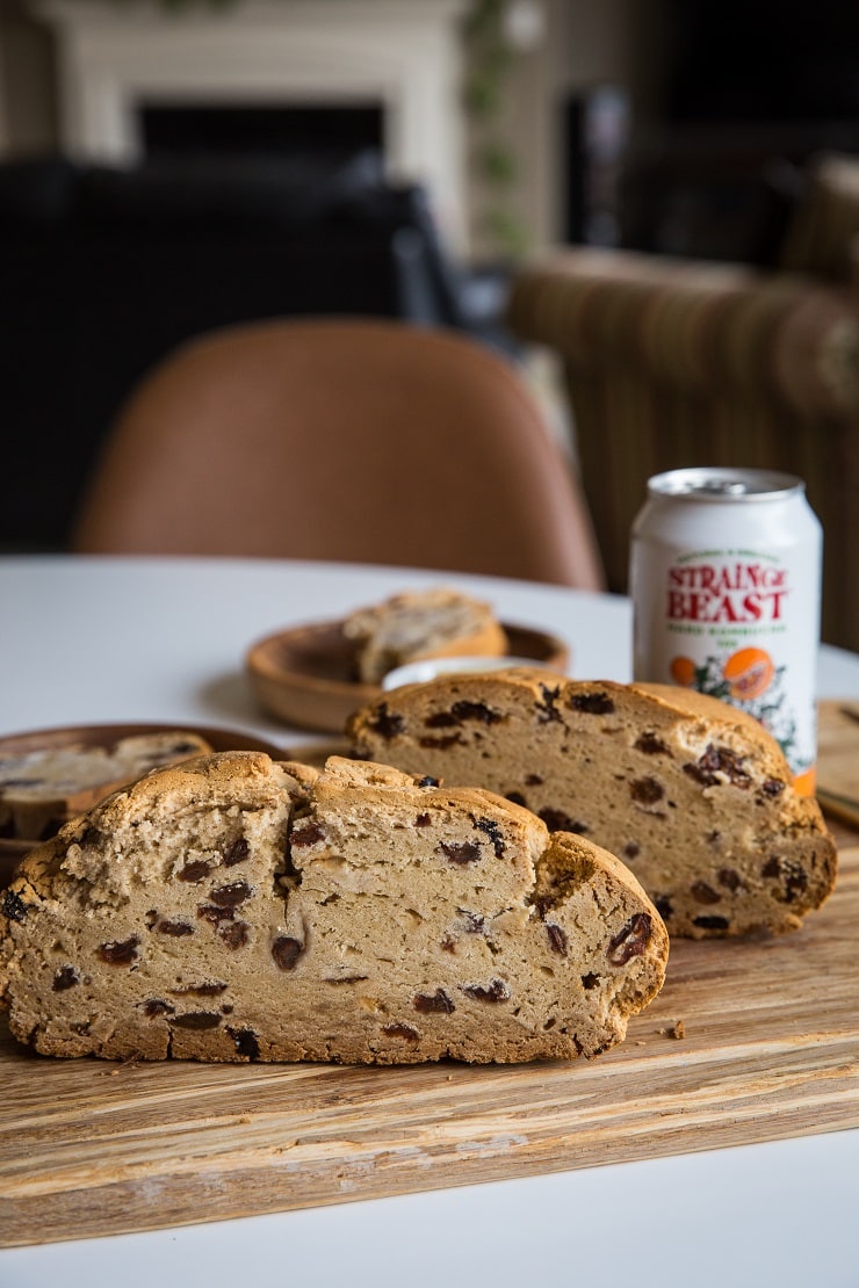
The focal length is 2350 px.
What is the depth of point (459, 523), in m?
1.410
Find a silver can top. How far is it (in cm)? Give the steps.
Position in the image: (726, 484)
Edges: (648, 483), (803, 486)
Span in the image = √((803 − 648)² + (486 − 483)²) = 155 px
Physical span ≈ 5.7 cm
Distance from the camera = focal length × physical span / span in the image = 2350 × 5.7 / 155 = 86.4 cm
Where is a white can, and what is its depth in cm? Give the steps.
Position in the image: (733, 597)
Edges: (692, 470), (798, 789)
Span in the image = √((798 − 692)² + (789 − 470)²) = 336 px
Physical span ≈ 12.0 cm
Distance from the camera = focal length × physical span / span in the image = 2350 × 12.0 / 336 = 83.9 cm
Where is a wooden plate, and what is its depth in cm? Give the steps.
Position in the image: (329, 672)
Edges: (251, 682), (565, 646)
Span in the image = √((565 − 251)² + (682 − 646)²) = 316 px
Physical span ≈ 13.8 cm
Distance from the camera = focal length × physical span / span in the image = 2350 × 13.8 / 316 = 102.6 cm
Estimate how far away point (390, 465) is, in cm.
143.4
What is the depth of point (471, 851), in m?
0.744
